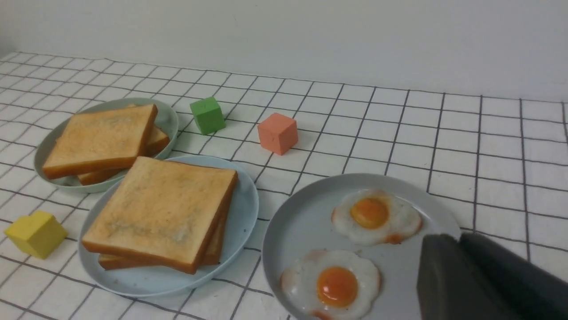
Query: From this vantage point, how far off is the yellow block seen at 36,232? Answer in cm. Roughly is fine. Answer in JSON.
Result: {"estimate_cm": 42}
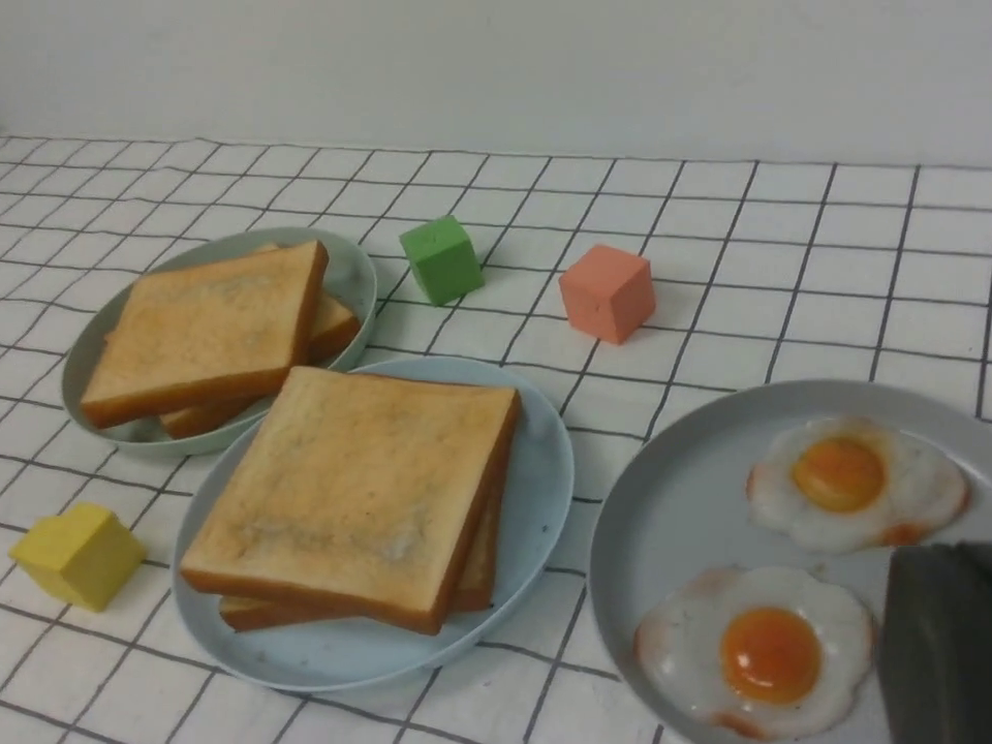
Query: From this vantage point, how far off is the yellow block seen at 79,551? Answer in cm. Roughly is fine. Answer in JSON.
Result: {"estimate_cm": 43}
